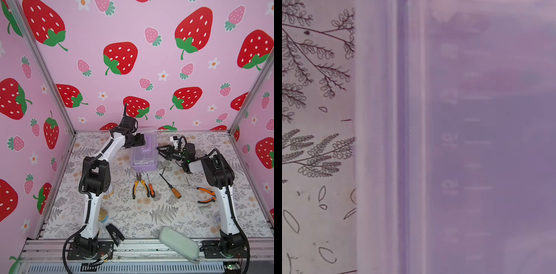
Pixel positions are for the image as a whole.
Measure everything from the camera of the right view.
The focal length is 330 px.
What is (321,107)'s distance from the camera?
0.680 ft

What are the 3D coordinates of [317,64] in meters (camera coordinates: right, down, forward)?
(-0.052, -0.036, 0.210)

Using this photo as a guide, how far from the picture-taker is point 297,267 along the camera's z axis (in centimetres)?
19.7

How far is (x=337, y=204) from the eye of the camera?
20.2cm

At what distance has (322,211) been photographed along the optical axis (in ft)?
0.66

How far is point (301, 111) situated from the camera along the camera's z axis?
20.6cm

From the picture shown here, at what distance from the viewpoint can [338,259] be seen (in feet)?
0.65

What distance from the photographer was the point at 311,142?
205mm

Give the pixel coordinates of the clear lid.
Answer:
(515,164)

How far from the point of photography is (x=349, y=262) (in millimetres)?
198
